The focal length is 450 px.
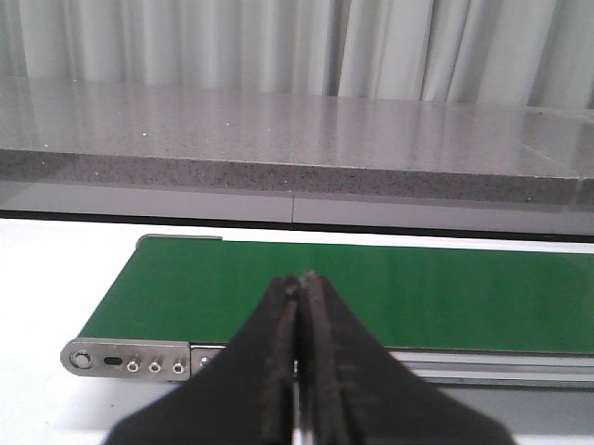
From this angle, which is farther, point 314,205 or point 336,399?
point 314,205

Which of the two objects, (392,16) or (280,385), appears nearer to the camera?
(280,385)

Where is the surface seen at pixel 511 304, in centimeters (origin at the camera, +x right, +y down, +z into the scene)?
(16.8, 8.0, 36.0)

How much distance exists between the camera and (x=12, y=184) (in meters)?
0.602

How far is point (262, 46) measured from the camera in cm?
101.9

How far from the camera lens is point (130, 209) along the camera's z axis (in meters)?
0.621

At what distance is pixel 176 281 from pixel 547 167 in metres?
0.527

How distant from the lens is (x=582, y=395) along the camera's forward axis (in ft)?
1.205

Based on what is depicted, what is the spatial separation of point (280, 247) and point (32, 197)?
0.387 metres

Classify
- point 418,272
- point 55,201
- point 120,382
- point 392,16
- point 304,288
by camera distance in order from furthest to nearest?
point 392,16 → point 55,201 → point 418,272 → point 120,382 → point 304,288

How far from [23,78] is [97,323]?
975mm

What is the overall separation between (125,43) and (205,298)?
0.855 metres

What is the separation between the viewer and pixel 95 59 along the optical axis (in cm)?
103.7

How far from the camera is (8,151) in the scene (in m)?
0.580

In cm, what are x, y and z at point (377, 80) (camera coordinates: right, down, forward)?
(18.3, -28.1, 104.9)

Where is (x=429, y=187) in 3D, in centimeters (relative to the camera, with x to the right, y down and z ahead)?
(17.3, -1.9, 59.8)

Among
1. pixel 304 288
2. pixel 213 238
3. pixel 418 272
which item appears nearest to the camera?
pixel 304 288

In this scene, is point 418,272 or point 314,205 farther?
point 314,205

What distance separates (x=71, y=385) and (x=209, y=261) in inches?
5.41

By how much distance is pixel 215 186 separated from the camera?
1.958 feet

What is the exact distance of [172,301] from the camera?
339 millimetres

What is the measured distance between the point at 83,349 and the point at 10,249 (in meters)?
0.321

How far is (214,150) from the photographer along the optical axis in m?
0.617
